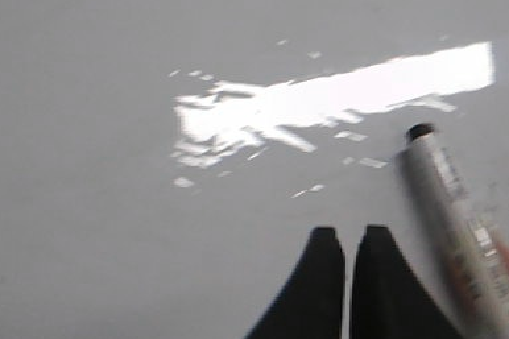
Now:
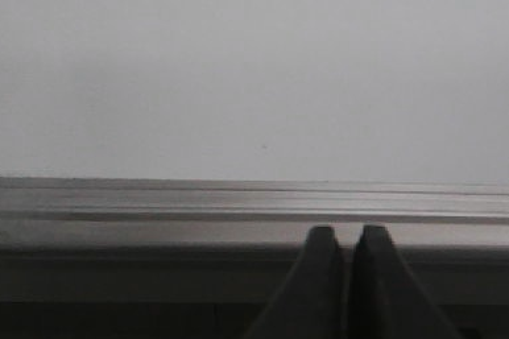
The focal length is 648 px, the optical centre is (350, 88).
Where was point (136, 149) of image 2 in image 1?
out of view
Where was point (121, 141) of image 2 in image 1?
out of view
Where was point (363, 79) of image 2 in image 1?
out of view
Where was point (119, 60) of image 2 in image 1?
out of view
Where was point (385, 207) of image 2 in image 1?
out of view
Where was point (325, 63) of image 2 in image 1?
out of view
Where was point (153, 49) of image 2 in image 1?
out of view
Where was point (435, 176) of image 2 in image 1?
out of view
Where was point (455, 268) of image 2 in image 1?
out of view
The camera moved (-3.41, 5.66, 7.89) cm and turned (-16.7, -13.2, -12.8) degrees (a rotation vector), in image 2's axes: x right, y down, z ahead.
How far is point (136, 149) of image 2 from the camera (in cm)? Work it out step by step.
Same point in image 1: out of view, so can't triangulate
Depth ≈ 18.2 cm
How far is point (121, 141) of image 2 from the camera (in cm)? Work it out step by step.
Same point in image 1: out of view, so can't triangulate
Depth ≈ 18.2 cm
